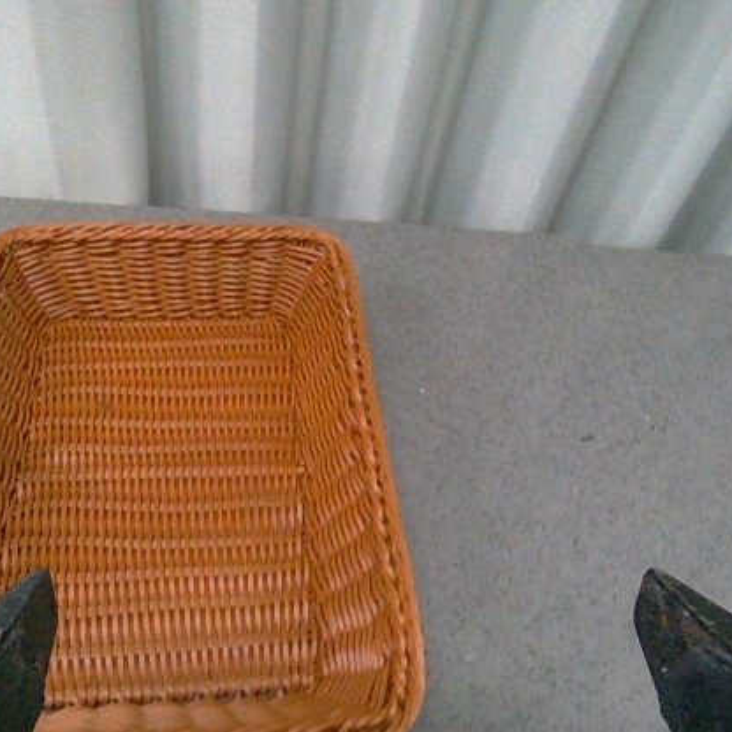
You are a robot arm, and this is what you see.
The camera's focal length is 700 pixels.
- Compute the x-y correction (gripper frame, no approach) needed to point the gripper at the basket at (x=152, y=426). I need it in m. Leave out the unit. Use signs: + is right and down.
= (-0.086, 0.147)
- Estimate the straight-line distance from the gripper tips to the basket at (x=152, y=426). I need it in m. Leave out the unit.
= 0.348
